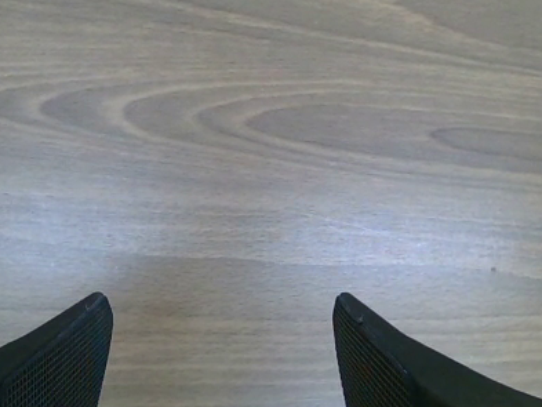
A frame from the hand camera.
Find out if the wooden table at pixel <210, 68> is farther than 100 millimeters from the camera
[A] Yes [B] No
Answer: A
distance from camera to the point at <167, 177>?
[A] 245 millimeters [B] 519 millimeters [C] 115 millimeters [D] 54 millimeters
Answer: A
At what distance from the camera does the point at <199, 229> appear?
[A] 344 millimeters [B] 175 millimeters [C] 245 millimeters
Answer: C
